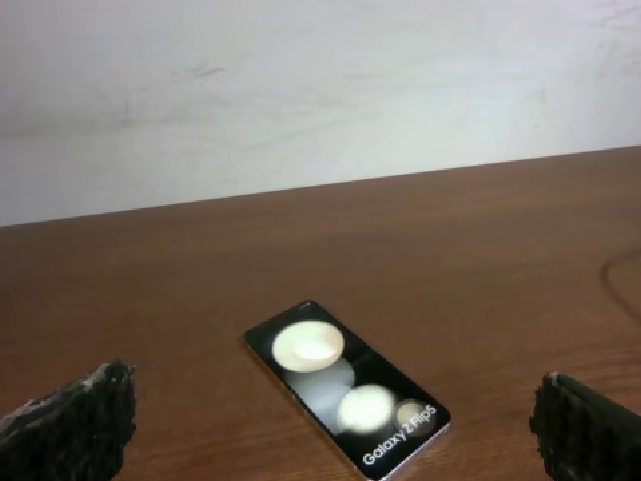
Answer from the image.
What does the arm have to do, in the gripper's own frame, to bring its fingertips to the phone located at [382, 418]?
Go 1.0 inches to the right, 6.2 inches down and 5.2 inches forward.

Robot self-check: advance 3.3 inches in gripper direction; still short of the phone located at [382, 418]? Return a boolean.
True

